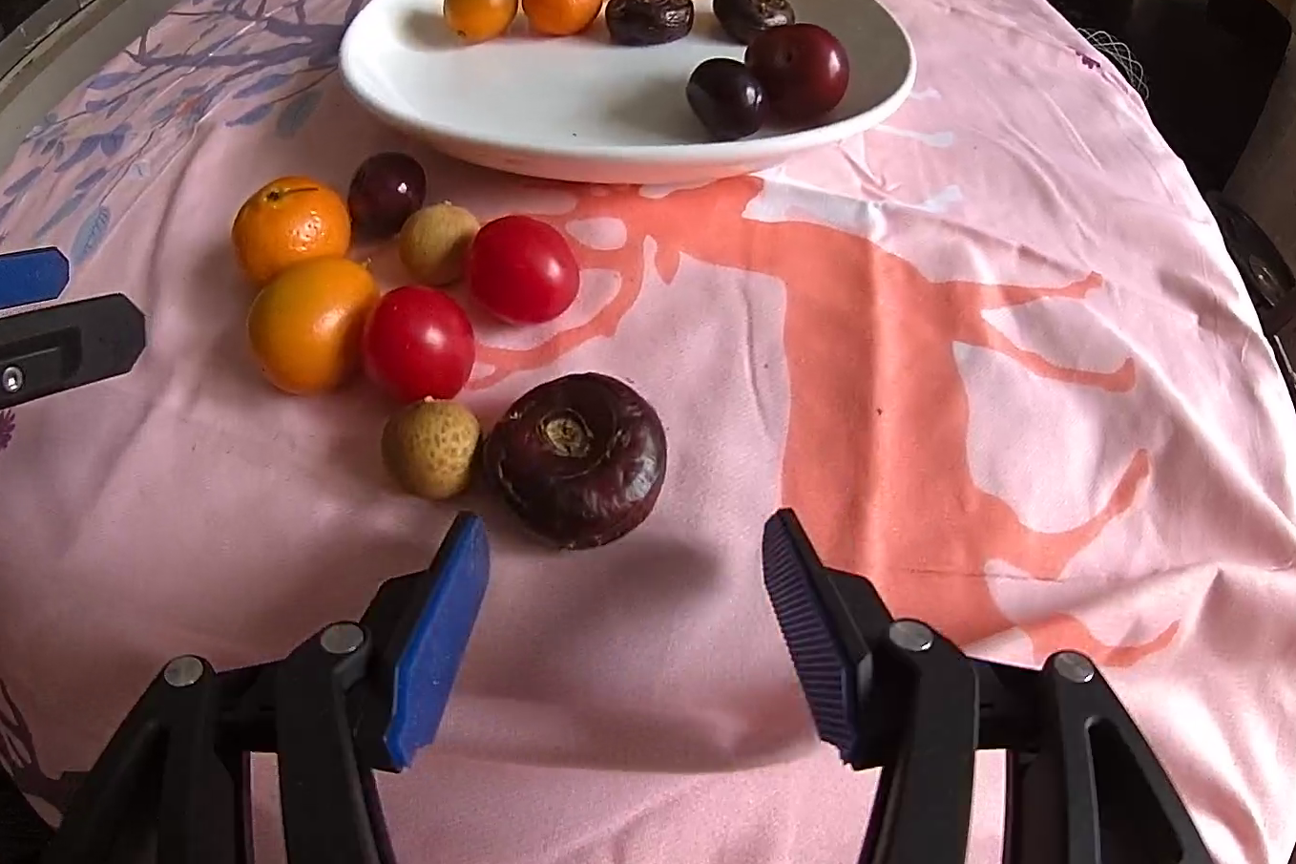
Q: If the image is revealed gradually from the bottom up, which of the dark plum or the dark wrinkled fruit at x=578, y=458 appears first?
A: the dark wrinkled fruit
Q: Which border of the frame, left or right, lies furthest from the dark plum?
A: right
